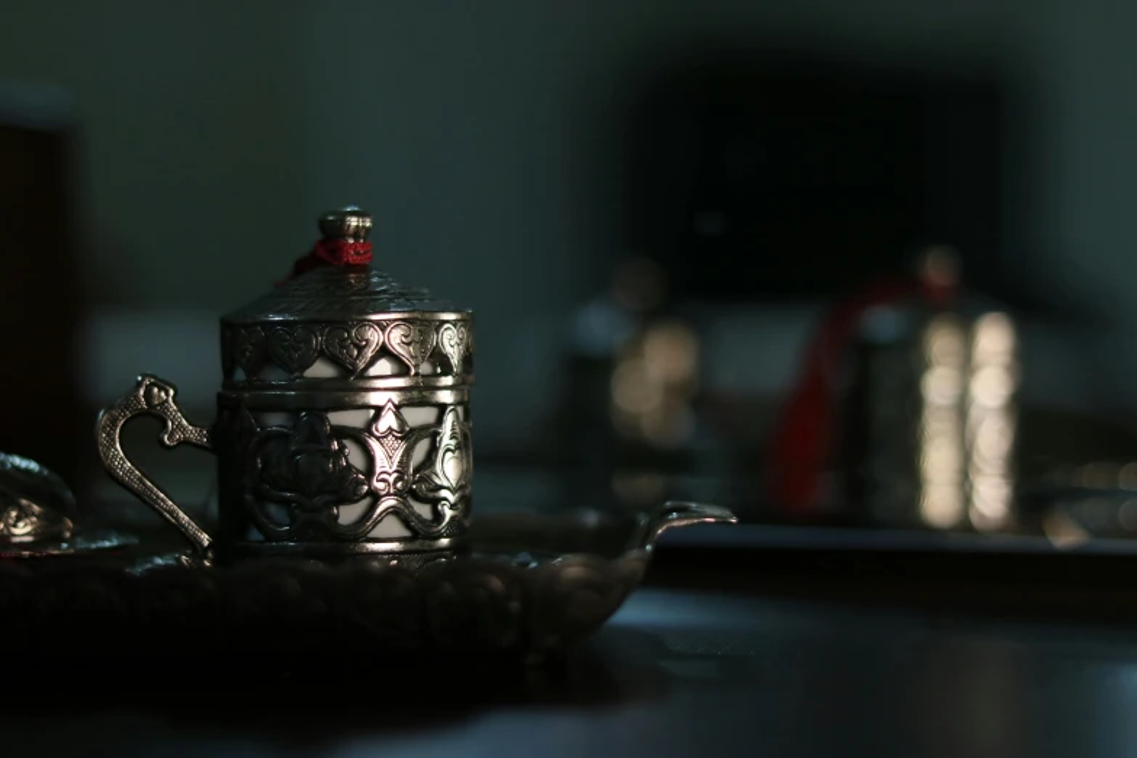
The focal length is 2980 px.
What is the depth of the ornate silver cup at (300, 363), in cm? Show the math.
Edge pixels: (96, 422), (470, 419)
Real span ≈ 8.3 cm
Span in pixels = √((470 - 96)² + (422 - 419)²) = 374 px
Depth = focal length · real span / span in pixels = 2980 · 8.3 / 374 = 66.1 cm
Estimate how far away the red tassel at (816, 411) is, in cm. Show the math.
Edge pixels: (918, 278), (775, 507)
Real span ≈ 12.8 cm
Span in pixels = √((918 - 775)² + (507 - 278)²) = 270 px
Depth = focal length · real span / span in pixels = 2980 · 12.8 / 270 = 141.3 cm
